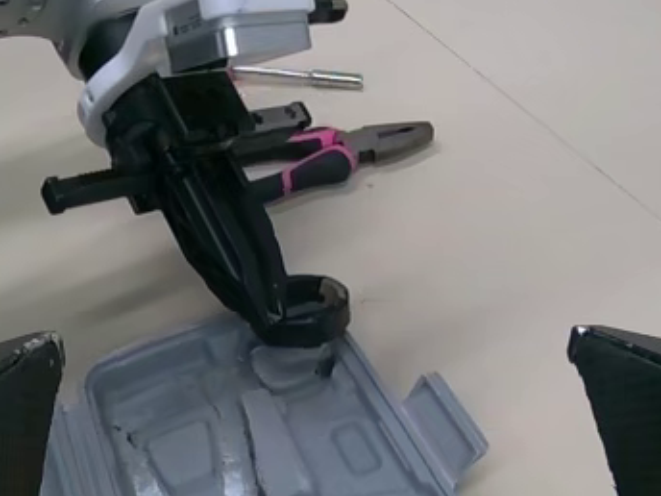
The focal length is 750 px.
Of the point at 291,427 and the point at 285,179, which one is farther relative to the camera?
the point at 285,179

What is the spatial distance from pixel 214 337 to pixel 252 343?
18 millimetres

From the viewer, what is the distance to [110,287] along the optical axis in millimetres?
386

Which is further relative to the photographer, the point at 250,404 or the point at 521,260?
the point at 521,260

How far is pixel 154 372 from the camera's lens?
0.34m

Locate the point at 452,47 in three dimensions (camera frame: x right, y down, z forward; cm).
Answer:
(8.3, -13.8, 54.4)

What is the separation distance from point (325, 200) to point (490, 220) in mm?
89

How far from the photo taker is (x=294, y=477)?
0.962 feet

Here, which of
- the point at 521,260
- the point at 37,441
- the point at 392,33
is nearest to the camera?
the point at 37,441

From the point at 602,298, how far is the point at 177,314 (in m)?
0.20

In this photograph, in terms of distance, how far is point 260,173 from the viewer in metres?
0.44

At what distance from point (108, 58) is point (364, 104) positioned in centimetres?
21.6

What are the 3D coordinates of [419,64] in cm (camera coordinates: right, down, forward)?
(5.9, -12.3, 52.8)

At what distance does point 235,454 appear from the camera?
1.003 feet

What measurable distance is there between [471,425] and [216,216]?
0.413ft

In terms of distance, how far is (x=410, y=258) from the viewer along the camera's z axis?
39.5 cm

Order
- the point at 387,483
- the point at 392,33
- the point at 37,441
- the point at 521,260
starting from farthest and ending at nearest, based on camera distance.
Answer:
the point at 392,33 → the point at 521,260 → the point at 387,483 → the point at 37,441

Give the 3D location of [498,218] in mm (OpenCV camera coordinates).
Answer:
(88, -15, 416)

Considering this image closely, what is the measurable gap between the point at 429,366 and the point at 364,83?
23.6 centimetres

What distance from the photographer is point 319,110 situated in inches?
19.46

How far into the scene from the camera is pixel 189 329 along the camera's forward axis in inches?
13.39

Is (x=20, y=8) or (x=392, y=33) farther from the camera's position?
(x=392, y=33)

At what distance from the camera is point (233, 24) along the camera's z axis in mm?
256
